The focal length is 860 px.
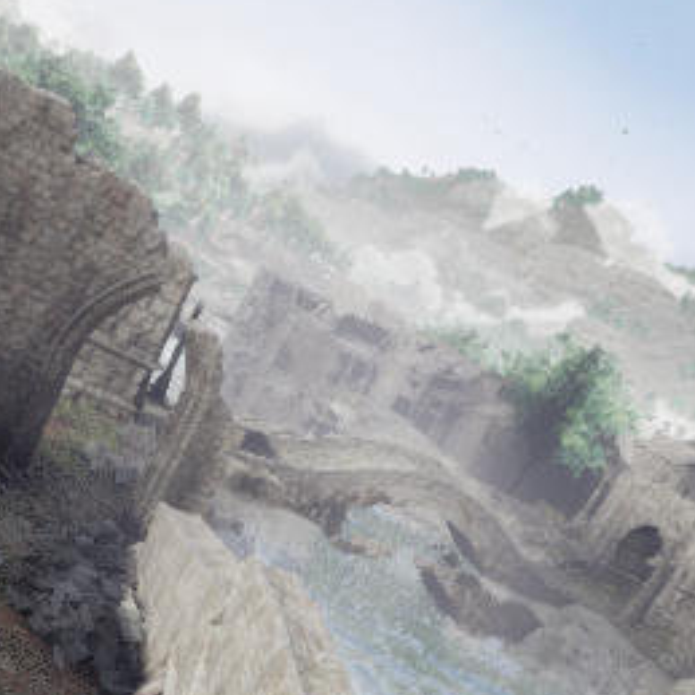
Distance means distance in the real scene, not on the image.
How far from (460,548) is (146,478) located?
87.4ft

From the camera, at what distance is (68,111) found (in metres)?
18.8

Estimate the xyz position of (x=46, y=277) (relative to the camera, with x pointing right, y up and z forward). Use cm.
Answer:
(-635, 126, 1935)

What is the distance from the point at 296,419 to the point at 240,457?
38584mm

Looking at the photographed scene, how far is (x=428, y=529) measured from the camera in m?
53.6

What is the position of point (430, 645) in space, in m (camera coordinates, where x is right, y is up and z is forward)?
(3.22, -11.57, 31.45)

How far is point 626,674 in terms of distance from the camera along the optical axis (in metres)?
34.9

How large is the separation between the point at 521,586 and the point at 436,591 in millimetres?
4902

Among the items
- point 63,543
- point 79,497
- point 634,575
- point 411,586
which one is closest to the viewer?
point 63,543

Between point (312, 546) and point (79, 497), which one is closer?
point (79, 497)

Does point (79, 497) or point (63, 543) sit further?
point (79, 497)

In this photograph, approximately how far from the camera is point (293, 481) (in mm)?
35557

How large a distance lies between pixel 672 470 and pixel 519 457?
18186 mm

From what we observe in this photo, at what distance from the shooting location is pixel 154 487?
68.8 ft

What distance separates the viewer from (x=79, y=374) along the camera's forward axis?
30.5 metres

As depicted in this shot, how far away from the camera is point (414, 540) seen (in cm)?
4554

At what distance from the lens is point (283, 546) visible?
3129cm

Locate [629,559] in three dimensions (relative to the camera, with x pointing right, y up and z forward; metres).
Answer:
(16.31, -12.34, 47.33)

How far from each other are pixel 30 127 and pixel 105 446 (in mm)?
10472

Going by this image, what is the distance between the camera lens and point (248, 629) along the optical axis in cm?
1049

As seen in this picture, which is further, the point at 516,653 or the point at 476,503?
the point at 476,503

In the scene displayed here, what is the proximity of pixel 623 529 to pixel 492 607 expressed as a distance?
13.1 m

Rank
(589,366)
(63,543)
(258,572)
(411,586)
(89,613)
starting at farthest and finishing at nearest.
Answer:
(589,366) > (411,586) > (63,543) > (89,613) > (258,572)
